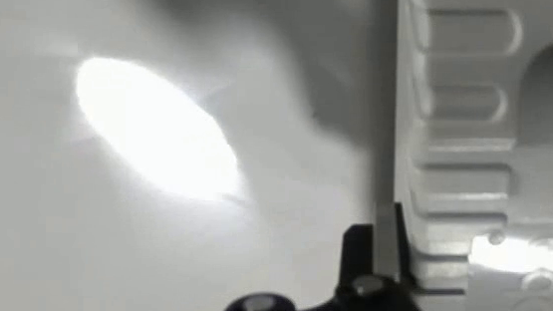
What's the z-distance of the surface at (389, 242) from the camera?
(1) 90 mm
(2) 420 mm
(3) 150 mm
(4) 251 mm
(3)
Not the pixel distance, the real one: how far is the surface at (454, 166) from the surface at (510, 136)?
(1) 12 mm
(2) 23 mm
(1)
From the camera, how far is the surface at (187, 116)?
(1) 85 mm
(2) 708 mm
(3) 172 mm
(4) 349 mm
(3)
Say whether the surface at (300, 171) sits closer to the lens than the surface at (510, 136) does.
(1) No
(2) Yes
(1)
